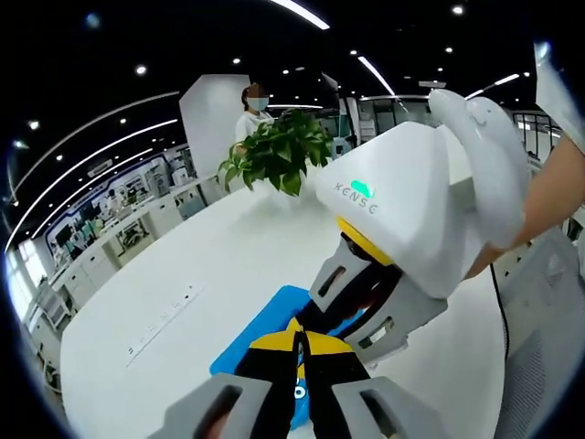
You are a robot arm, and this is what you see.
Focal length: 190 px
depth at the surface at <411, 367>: 16.8 cm
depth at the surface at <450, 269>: 5.2 cm
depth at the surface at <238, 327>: 28.1 cm
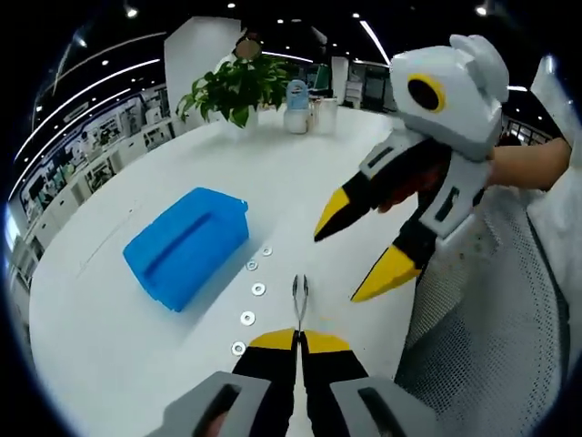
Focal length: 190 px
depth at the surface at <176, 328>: 17.3 cm
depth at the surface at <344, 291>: 21.5 cm
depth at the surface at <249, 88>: 44.5 cm
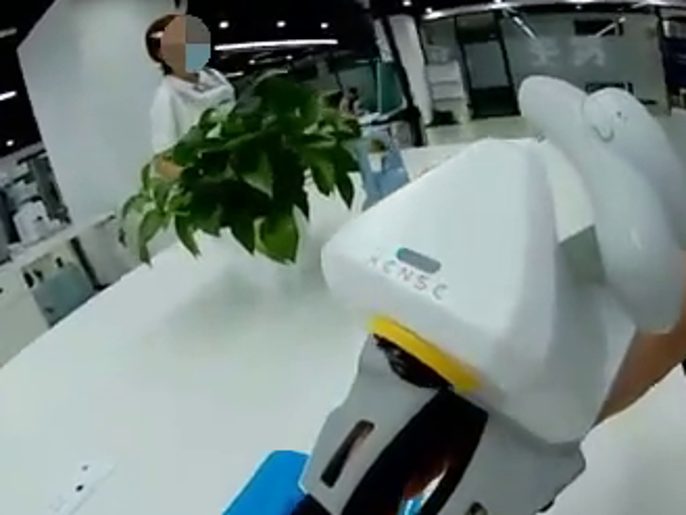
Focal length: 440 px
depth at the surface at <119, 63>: 252.2 cm
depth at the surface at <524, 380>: 7.4 cm
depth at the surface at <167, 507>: 32.7 cm
